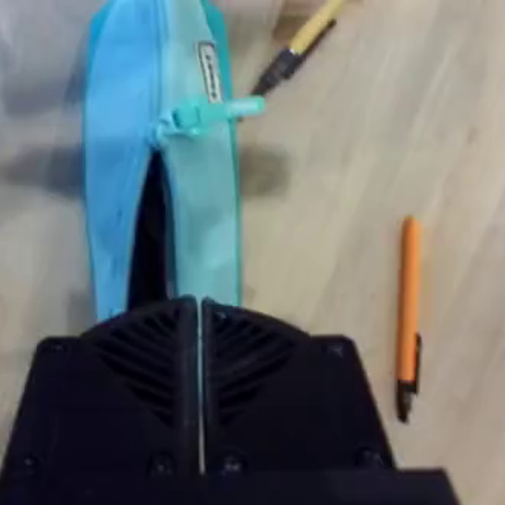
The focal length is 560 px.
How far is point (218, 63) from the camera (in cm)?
30.2
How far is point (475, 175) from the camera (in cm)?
36.9
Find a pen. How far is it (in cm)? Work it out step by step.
Pixel: (409, 338)
Opposite edges: (409, 216), (409, 413)
Size in the image = 413 - 216 = 197 px
Actual size ≈ 14.0 cm
Depth = focal length * actual size / size in the image = 560 * 14.0 / 197 = 39.8 cm
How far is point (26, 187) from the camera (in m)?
0.339
